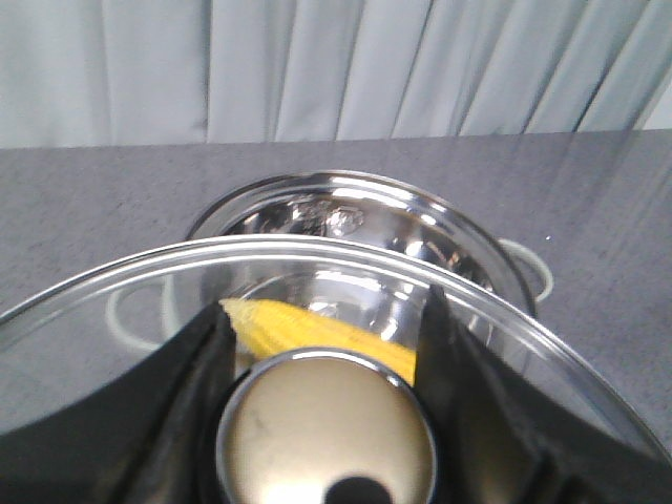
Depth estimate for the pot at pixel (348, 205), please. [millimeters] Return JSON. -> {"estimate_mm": 429}
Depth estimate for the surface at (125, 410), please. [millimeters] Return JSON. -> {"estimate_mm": 75}
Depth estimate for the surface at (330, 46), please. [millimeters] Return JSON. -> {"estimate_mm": 676}
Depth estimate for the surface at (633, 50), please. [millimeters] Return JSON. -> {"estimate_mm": 868}
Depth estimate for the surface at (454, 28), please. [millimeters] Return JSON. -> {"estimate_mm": 721}
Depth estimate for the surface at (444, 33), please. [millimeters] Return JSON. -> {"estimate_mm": 719}
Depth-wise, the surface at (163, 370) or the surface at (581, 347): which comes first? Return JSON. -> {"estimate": "surface at (163, 370)"}
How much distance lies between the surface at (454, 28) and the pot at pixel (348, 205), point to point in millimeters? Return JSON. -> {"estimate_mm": 419}
